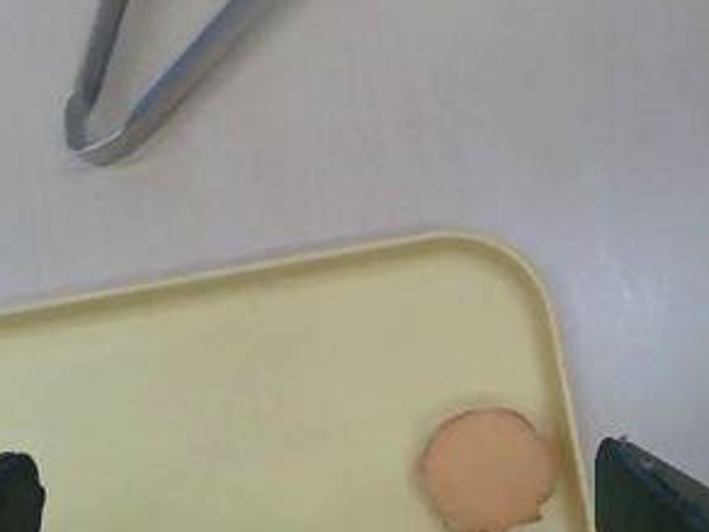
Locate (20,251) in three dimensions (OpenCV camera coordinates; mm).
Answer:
(-116, -5, 333)

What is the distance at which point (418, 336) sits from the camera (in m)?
0.323

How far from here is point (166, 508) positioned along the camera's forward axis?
0.315m

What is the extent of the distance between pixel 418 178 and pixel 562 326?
0.231 ft

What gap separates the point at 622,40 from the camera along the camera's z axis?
13.49 inches

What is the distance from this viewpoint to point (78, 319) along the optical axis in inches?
12.87

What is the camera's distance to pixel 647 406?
0.320 metres

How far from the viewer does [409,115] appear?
33.9 centimetres

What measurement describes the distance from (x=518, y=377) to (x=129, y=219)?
14.4 centimetres

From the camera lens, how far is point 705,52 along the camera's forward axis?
34.1 centimetres

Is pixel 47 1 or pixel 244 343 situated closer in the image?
pixel 244 343

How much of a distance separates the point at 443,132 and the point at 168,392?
0.425 ft

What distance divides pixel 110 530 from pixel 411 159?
0.162m

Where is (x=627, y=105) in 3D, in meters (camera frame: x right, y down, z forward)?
(0.095, -0.055, 0.338)

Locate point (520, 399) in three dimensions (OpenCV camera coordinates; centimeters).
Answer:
(5.6, 4.5, 31.9)

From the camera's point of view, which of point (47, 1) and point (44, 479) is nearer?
point (44, 479)

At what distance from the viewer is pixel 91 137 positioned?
0.342m

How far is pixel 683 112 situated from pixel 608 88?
27 millimetres

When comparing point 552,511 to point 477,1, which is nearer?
point 552,511

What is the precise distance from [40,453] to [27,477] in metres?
0.187

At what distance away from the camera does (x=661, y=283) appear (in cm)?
32.7
